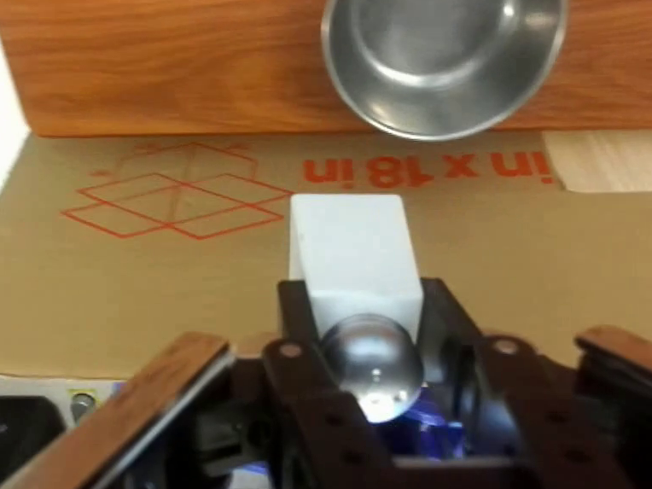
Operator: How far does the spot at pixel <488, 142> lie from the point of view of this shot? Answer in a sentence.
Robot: The depth of the spot at pixel <488, 142> is 412 mm.
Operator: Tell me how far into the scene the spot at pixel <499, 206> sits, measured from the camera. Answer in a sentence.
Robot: The spot at pixel <499, 206> appears at a camera distance of 369 mm.
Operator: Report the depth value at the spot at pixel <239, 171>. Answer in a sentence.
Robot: From where the picture was taken, the spot at pixel <239, 171> is about 390 mm away.
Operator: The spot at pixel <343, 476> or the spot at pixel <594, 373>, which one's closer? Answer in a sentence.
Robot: Of the two, the spot at pixel <594, 373> and the spot at pixel <343, 476>, the one nearest the camera is the spot at pixel <343, 476>.
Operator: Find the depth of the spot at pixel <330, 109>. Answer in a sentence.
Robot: The z-distance from the camera to the spot at pixel <330, 109> is 404 mm.
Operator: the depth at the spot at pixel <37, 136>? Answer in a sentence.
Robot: Looking through the camera, the spot at pixel <37, 136> is about 418 mm away.
